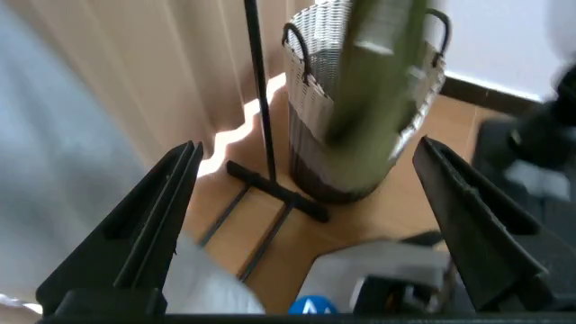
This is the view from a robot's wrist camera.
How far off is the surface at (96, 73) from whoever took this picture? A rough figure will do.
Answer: About 508 mm.
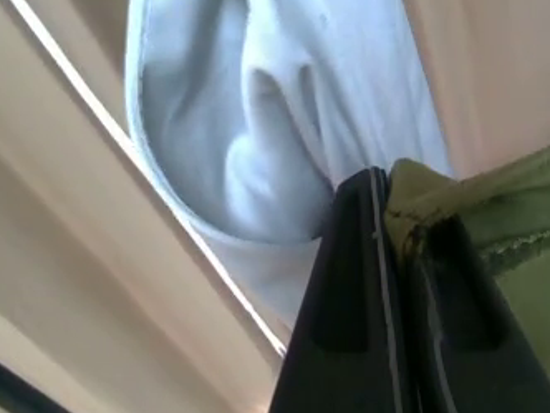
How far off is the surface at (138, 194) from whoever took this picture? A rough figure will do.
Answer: About 610 mm.
